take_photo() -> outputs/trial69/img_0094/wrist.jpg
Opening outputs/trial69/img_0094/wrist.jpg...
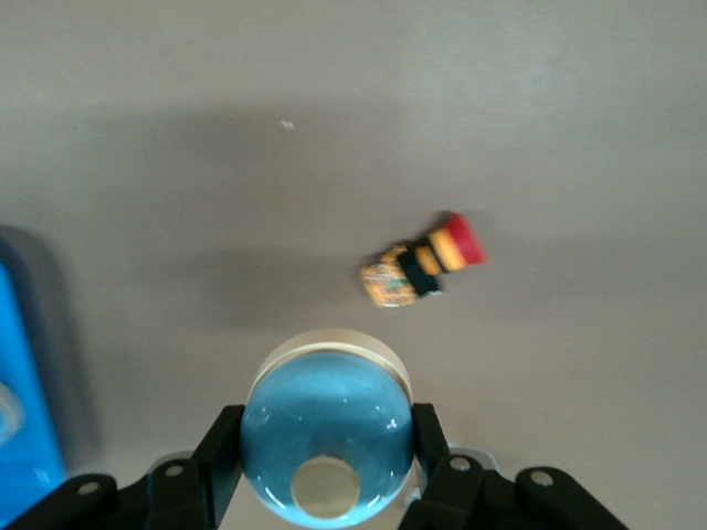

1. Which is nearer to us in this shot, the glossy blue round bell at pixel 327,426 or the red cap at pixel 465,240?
The glossy blue round bell is closest.
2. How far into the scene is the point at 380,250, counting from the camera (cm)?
That's 30.4 cm.
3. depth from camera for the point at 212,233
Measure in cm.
The depth is 30.0 cm.
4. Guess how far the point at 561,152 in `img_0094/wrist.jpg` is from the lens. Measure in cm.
Estimated at 28.1 cm.
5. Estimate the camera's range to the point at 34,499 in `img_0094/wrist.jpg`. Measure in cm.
Looks like 36.9 cm.
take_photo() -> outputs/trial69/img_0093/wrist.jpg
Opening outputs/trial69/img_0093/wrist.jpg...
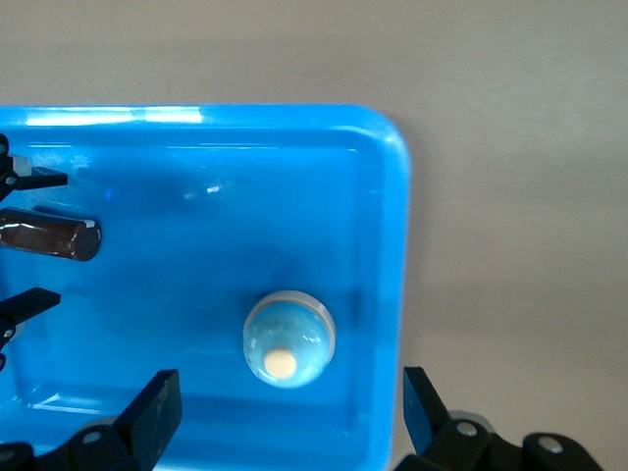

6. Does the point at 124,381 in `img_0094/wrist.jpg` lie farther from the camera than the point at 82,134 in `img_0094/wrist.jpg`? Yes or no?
Yes
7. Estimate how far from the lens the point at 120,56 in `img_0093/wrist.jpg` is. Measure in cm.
Its depth is about 24.6 cm.
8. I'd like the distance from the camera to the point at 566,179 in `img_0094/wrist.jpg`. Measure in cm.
Its depth is about 28.6 cm.
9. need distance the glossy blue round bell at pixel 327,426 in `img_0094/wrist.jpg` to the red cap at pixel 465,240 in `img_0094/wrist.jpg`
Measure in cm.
About 17.7 cm, straight-line.
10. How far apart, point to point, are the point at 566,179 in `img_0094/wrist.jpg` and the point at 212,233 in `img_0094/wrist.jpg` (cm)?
Approximately 24.5 cm.
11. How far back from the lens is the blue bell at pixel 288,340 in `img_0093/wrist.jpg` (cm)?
23.7 cm or so.
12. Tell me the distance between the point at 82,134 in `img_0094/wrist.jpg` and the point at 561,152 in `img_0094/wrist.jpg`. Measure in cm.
It's about 31.5 cm.
